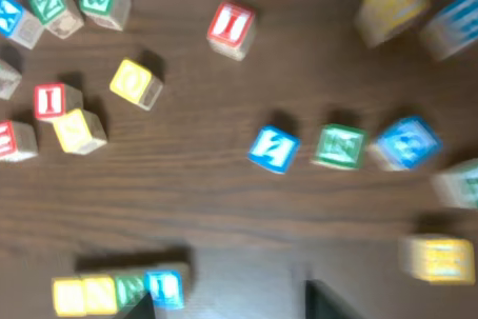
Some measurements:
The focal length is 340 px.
### Can you estimate how wide the blue block at (274, 147) actually is? Measure in meters.
0.033 metres wide.

### Can you estimate how wide the green block at (340, 151) actually is? Measure in meters.
0.033 metres wide.

### Based on this photo, what's the distance between the green block at (340, 151) and the blue block at (274, 147)? Measure in meters.
Estimated: 0.051 metres.

### Between the green block at (340, 151) and the yellow block at (68, 285), which is at greater depth?
The yellow block is the farther one.

